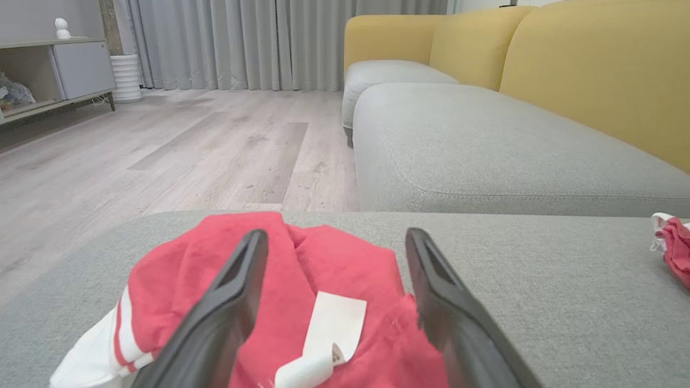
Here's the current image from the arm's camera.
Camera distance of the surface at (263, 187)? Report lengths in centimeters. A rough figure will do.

134 centimeters

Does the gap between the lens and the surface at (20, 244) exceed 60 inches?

no

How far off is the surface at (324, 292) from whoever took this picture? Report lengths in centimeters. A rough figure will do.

17 centimeters

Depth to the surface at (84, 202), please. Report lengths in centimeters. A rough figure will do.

120 centimeters

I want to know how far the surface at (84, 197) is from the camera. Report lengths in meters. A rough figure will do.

1.23 meters

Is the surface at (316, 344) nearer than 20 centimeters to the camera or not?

yes

